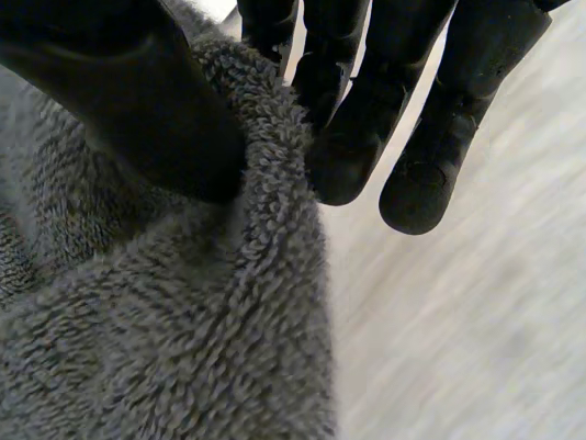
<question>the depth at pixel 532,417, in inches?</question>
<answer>Depth: 19.4 inches.</answer>
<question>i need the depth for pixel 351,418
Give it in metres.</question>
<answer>Somewhere near 0.559 metres.</answer>
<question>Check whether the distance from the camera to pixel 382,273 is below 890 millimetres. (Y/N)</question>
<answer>Y</answer>
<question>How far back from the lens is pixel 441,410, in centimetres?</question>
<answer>The depth is 52.6 centimetres.</answer>
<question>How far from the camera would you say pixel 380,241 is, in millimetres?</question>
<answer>Roughly 628 millimetres.</answer>
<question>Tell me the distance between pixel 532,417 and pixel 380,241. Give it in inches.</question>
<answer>It comes to 10.9 inches.</answer>
